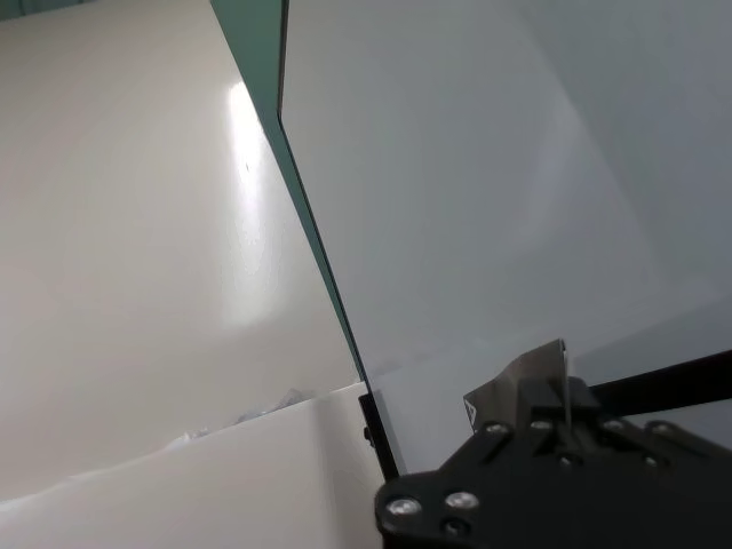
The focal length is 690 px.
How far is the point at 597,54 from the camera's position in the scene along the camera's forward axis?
0.260m

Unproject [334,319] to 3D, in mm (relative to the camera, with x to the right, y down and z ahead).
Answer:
(-79, 67, 1294)

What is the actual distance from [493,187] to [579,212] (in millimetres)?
80

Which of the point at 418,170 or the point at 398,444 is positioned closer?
the point at 418,170

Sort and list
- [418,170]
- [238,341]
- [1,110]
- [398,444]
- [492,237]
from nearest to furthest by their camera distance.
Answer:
[492,237]
[418,170]
[398,444]
[238,341]
[1,110]

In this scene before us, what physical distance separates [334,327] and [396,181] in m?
0.777

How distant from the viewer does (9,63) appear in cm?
147.9

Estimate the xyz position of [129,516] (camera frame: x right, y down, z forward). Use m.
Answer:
(-0.354, 0.333, 1.002)

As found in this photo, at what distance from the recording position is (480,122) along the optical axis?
366 millimetres

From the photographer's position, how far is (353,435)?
1049mm

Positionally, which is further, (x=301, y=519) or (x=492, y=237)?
(x=301, y=519)

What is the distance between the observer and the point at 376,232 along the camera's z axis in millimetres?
625

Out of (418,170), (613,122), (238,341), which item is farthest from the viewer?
(238,341)

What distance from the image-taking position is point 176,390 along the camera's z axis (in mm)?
1199

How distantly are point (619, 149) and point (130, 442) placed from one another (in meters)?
1.070

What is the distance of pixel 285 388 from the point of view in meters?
1.217

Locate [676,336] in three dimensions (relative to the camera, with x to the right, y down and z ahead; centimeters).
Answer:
(11.2, 2.0, 26.1)

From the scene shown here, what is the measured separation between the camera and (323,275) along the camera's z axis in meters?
1.332

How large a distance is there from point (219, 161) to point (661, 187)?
125.6 centimetres

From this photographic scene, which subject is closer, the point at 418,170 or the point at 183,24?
the point at 418,170

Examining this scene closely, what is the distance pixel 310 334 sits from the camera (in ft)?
4.148

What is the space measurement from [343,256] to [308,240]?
1.898 feet

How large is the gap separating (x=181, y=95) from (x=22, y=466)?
31.14 inches
